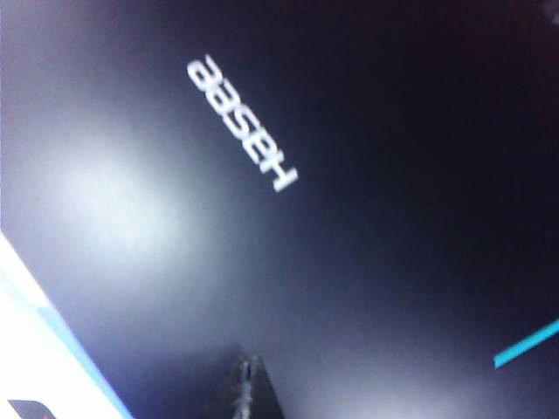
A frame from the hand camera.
Query: Depth to the lid near column 288, row 219, please. Give it in m. Just the number.
Result: 0.124
Query: What is the depth value of the surface at column 173, row 265? Give it in m. Just the number.
Result: 0.116
Query: Please tell me the depth of the surface at column 389, row 386 as seen from the camera. Give it in m. Just the number.
Result: 0.114
